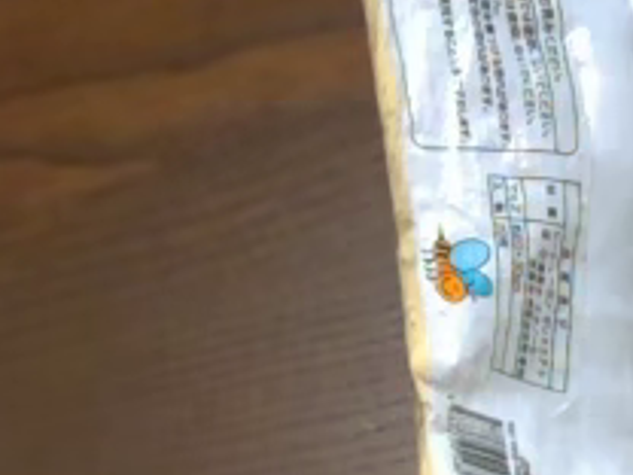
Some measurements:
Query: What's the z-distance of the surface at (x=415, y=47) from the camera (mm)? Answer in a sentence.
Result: It's about 183 mm away.
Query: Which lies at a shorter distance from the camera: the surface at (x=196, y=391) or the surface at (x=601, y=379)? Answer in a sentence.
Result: That would be the surface at (x=601, y=379).
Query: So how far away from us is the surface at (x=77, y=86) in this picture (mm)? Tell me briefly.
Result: Depth: 260 mm.
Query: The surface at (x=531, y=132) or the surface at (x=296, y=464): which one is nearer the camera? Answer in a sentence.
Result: The surface at (x=531, y=132) is the nearer one.
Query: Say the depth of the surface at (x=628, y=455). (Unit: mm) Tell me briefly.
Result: About 176 mm.
